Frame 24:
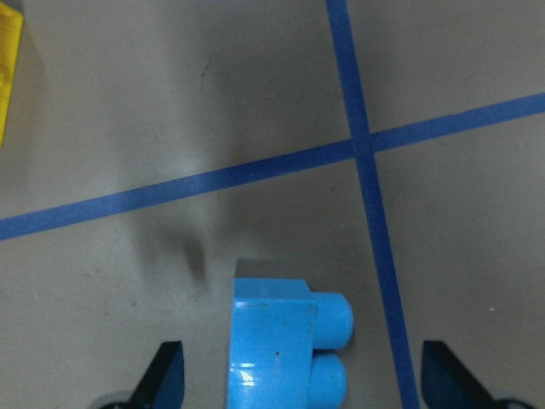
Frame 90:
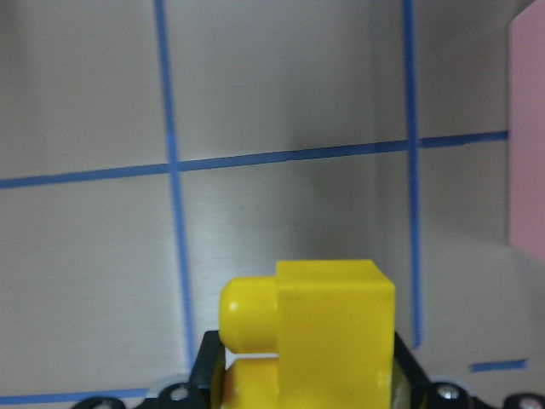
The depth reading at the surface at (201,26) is 379 mm.
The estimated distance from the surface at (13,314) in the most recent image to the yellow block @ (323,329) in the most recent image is 415 mm.
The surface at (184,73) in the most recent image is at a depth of 385 mm.
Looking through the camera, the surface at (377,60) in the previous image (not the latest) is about 184 mm away.
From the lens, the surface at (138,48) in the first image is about 173 mm away.
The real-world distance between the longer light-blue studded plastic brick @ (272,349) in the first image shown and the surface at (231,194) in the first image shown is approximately 72 mm.
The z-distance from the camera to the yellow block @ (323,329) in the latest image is 133 mm.
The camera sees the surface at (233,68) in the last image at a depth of 384 mm.
